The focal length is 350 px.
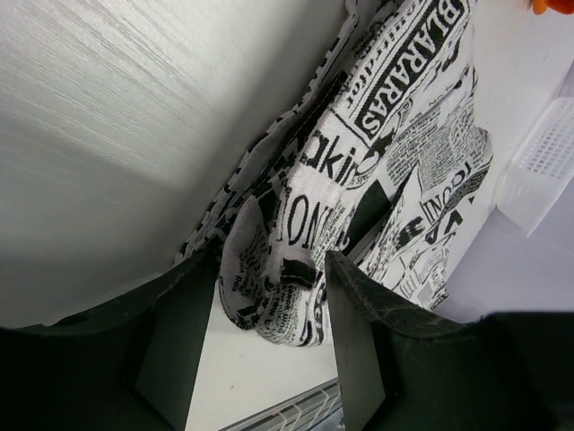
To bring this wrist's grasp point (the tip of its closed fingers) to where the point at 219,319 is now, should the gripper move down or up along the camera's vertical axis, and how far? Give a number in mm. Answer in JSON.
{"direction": "down", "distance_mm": 39}

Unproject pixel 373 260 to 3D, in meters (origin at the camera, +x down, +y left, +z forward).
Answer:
(0.032, -0.070, 0.265)

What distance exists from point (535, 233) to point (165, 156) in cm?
113.1

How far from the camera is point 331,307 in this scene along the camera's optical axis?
0.414 ft

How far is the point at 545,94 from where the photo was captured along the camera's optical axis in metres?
0.613

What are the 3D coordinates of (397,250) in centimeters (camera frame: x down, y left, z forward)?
(3.0, -11.0, 32.8)

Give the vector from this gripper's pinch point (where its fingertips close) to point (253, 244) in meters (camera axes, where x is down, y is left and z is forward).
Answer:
(-0.007, 0.005, -0.017)

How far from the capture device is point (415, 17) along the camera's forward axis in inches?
4.43

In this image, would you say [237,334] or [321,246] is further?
[237,334]

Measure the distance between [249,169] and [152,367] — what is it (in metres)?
0.084

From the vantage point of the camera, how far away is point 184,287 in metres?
0.107

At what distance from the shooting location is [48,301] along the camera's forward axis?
4.43 inches

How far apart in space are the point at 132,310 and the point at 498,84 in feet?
1.353

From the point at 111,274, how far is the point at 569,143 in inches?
36.50

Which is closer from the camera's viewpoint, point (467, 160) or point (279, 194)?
point (279, 194)

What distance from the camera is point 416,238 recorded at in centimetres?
32.8

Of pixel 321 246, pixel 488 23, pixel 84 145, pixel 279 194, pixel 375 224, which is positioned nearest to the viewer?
pixel 84 145

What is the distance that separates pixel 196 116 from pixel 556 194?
0.864 m

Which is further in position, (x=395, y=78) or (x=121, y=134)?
(x=395, y=78)

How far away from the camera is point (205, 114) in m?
0.119

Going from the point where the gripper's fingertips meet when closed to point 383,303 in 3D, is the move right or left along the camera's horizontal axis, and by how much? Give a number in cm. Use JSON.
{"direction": "right", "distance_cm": 3.1}

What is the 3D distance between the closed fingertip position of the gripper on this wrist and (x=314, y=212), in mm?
34

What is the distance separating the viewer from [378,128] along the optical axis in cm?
13.5

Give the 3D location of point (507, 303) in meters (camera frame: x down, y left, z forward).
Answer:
(0.234, -0.625, 0.960)

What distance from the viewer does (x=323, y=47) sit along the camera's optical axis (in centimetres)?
14.3

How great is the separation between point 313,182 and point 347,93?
0.099 ft

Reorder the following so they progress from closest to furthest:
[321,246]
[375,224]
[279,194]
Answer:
[279,194]
[321,246]
[375,224]
